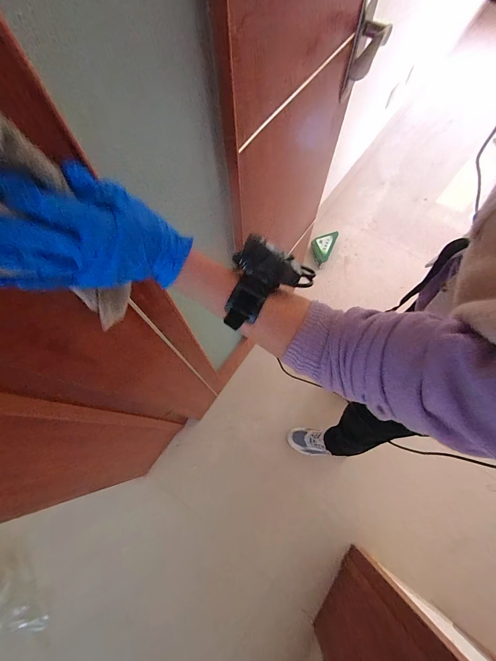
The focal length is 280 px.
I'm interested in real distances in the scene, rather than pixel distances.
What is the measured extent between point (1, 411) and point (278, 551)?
129.4cm

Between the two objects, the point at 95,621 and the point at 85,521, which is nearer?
the point at 95,621

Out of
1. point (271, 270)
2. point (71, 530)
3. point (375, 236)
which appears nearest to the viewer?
point (271, 270)

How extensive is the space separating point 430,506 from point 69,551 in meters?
1.585

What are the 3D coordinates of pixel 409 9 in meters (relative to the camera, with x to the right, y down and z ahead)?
(0.799, -1.591, 1.408)

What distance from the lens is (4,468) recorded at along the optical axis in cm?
43.6

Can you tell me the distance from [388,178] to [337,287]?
88.2 centimetres

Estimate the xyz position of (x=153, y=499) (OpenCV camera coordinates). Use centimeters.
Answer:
(-41.1, 73.3, 123.1)

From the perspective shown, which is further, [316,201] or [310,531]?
[310,531]

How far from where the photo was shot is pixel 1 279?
0.719 ft

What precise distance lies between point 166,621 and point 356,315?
1635 millimetres

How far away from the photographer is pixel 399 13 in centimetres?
139.4

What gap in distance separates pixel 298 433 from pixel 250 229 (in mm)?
898

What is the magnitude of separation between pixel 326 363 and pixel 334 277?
4.523 ft

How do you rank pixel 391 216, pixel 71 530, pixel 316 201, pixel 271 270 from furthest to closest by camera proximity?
pixel 391 216
pixel 71 530
pixel 316 201
pixel 271 270

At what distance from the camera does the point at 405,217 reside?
181.5cm

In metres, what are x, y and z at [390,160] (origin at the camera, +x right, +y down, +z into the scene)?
(1.012, -1.205, 2.013)

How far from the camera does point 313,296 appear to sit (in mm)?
1549

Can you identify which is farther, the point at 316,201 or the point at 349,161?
the point at 349,161

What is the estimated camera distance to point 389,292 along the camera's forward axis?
152.2 cm

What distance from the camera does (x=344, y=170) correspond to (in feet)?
5.892

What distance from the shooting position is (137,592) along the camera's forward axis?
1.255 metres

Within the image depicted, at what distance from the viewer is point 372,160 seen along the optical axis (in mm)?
1869
